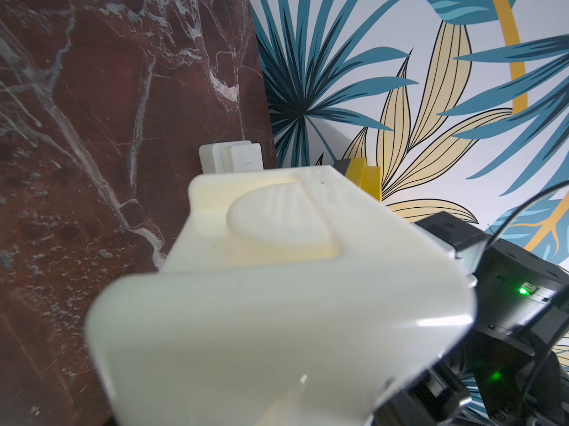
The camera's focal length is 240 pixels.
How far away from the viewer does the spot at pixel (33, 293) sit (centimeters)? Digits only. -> 13.0
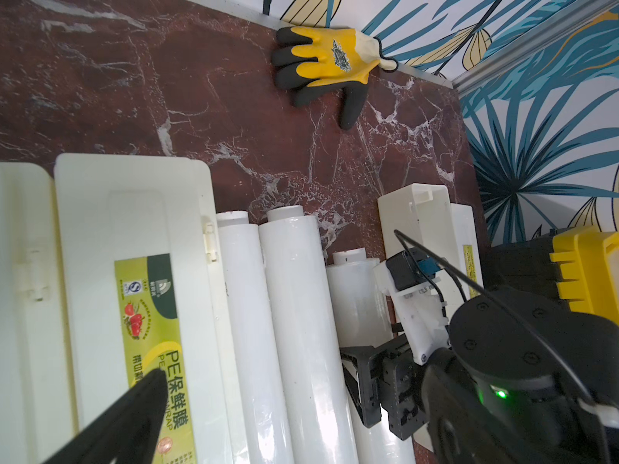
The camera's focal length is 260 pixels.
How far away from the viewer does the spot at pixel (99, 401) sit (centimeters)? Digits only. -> 13.3
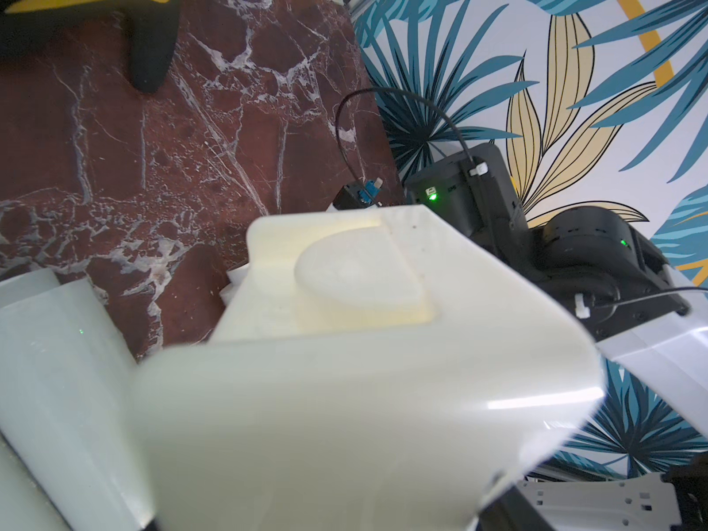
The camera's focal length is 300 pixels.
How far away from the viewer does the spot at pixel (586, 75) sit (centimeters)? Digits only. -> 43.5
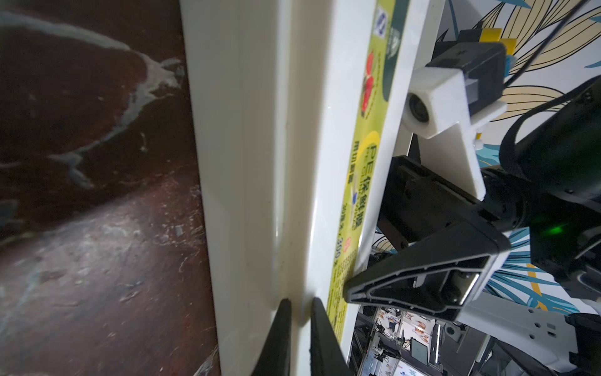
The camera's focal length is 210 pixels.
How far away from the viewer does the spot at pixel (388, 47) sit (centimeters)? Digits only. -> 7.3
